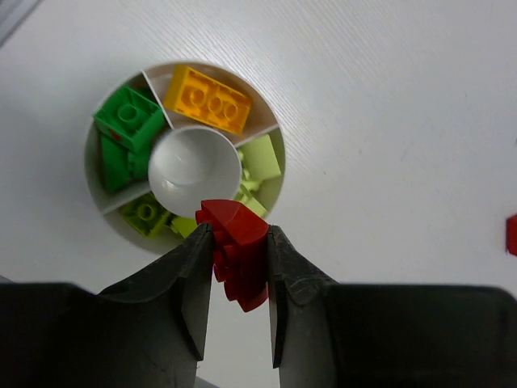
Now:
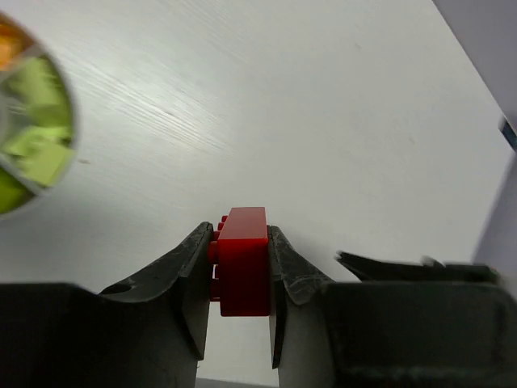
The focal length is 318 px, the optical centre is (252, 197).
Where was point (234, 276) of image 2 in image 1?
moved
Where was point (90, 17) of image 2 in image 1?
[290, 78]
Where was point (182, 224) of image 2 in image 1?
hidden
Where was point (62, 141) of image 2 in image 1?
[256, 197]
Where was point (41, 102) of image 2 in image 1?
[264, 172]
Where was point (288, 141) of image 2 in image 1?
[418, 218]
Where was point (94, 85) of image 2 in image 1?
hidden
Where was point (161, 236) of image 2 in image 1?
hidden
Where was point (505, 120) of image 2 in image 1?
out of view
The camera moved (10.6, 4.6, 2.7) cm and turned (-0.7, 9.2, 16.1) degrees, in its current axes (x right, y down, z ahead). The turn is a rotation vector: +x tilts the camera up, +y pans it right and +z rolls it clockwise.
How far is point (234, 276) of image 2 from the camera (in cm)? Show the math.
Match in image 1: it moved, so can't triangulate
Depth by eye ≈ 12.2 cm
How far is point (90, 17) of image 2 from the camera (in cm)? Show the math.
Match in image 1: (290, 78)
Lens distortion: small
With the camera's turn undone = (290, 78) rotated by (0.7, -9.2, -16.1) degrees = (204, 75)
Parallax in x = 204 − 90 = 114 px
Pixels from centre = 204 − 252 = -48 px
Depth = (focal length × move right − pixels from centre × move ahead) ÷ parallax = (318 × 10.6 − (-48) × 2.7) ÷ 114 = (3370.8 − (-129.6)) ÷ 114 = 3500.4 ÷ 114 = 30.7 cm
